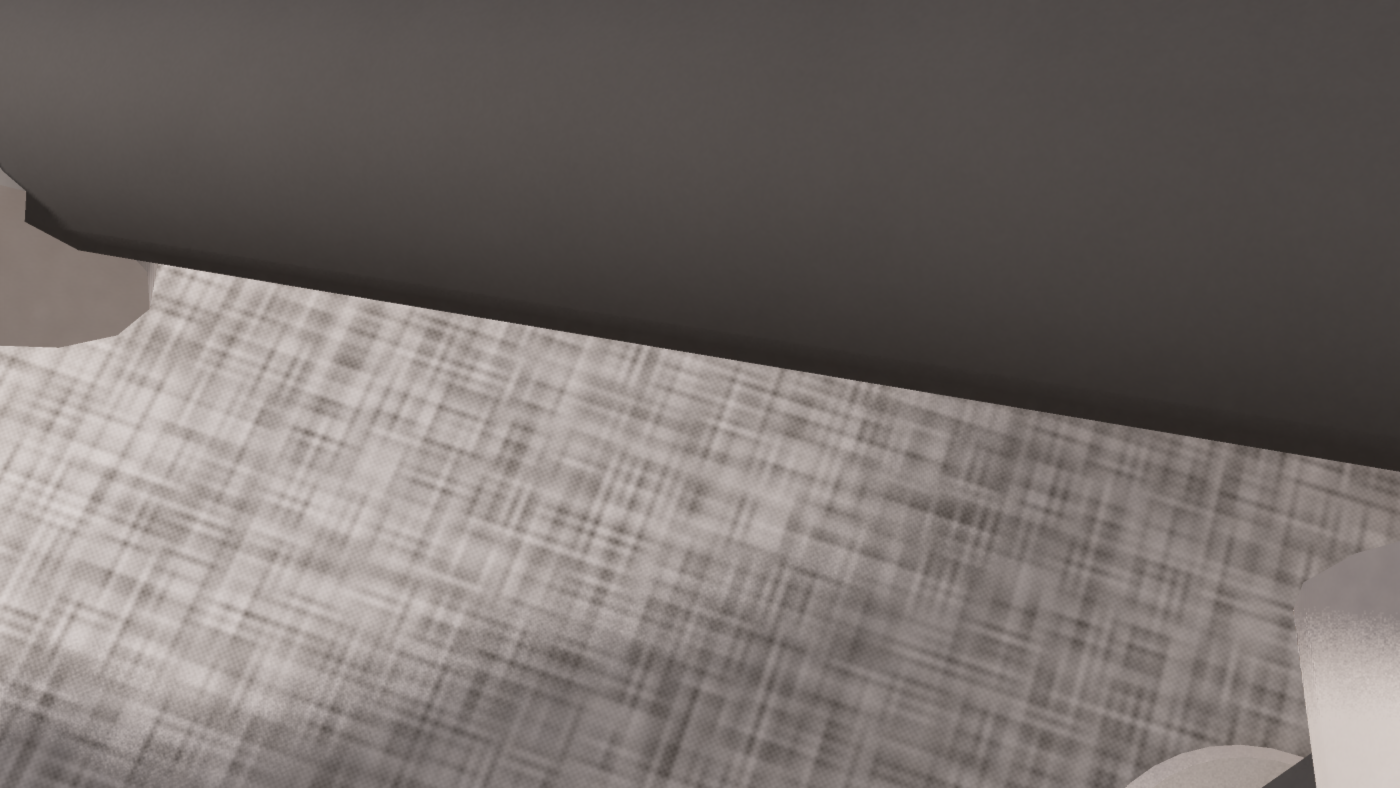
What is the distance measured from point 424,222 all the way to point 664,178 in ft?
0.140

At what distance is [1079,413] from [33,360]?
38.0 cm

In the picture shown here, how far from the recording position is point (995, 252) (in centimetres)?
17.7

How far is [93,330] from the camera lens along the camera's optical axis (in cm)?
33.5

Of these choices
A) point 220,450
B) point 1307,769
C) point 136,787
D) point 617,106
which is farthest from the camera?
point 220,450

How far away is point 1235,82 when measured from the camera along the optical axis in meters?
0.162

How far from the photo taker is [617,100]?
0.675 feet

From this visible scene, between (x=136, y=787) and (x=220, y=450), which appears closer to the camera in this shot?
(x=136, y=787)

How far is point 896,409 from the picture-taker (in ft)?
1.608

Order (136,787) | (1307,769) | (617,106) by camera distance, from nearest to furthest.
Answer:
(617,106) < (1307,769) < (136,787)

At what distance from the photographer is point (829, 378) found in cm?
49.4

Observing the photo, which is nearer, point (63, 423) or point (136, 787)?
point (136, 787)

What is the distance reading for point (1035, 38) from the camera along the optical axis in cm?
17.7

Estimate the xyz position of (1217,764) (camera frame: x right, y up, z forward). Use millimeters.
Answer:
(125, -89, 413)

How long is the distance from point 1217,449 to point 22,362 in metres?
0.342

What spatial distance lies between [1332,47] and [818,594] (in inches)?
12.57

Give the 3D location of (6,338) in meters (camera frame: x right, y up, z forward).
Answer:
(-0.137, 0.011, 0.339)

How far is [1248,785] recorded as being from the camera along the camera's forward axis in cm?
41.1

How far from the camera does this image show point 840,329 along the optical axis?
19.6cm

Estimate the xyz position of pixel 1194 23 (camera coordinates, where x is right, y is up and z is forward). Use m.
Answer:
(0.049, 0.037, 0.169)

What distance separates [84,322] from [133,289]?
0.019m

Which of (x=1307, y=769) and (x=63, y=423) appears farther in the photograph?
(x=63, y=423)

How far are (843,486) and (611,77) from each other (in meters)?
0.285
